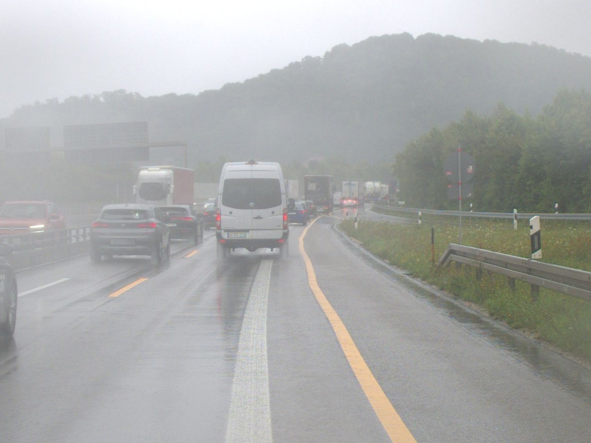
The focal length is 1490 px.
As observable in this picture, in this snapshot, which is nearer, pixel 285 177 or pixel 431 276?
pixel 431 276

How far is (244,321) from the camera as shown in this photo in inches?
1547

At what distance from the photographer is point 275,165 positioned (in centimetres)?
3942

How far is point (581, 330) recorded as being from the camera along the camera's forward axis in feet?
54.5

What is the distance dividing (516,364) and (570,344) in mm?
1999

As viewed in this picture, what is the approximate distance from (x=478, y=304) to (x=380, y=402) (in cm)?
1180

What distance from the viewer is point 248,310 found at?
3931cm

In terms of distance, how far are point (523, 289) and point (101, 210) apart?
18938 mm

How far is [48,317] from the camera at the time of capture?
12952 millimetres

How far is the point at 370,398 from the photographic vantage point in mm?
11765

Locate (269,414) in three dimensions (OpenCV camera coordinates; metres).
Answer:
(-0.19, 1.39, 10.78)

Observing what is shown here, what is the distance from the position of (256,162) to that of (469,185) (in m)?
6.83

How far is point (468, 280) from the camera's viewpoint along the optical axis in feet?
81.8

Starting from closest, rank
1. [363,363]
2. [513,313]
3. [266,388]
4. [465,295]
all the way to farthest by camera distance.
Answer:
[266,388], [363,363], [513,313], [465,295]

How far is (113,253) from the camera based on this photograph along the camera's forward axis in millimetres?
37500

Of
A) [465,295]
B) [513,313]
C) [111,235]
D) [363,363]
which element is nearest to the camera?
[363,363]

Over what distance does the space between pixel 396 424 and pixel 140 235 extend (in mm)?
27495

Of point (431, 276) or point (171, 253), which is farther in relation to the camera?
point (171, 253)

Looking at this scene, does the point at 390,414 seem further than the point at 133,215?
No

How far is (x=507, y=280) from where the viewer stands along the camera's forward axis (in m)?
22.9

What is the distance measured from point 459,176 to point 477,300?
11227 millimetres

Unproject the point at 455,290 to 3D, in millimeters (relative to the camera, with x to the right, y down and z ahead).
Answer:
(2845, 1216, 26549)

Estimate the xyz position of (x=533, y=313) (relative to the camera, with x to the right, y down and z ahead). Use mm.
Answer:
(3023, 1170, 19038)
